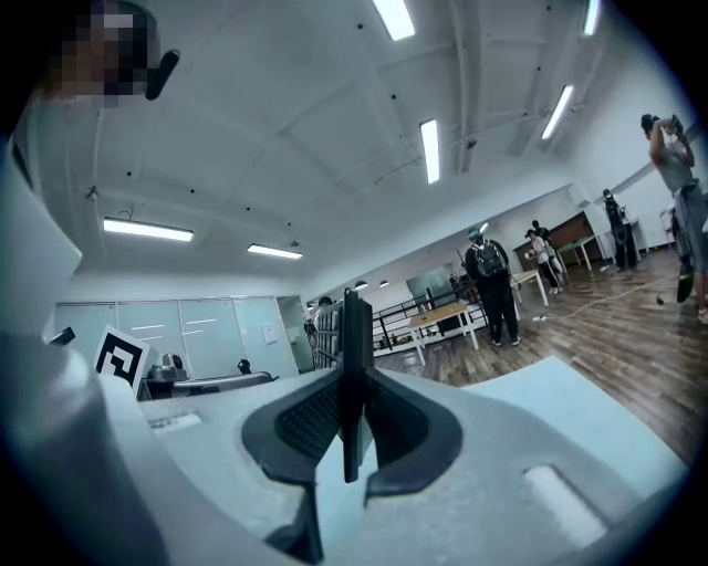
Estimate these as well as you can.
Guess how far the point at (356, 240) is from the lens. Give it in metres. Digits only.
4.058
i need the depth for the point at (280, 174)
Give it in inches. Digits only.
87.0
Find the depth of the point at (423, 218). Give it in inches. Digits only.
135.8
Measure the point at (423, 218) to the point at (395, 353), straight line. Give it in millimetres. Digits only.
3132
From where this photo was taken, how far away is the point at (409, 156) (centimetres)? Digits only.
255.0
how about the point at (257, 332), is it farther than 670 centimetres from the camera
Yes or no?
no
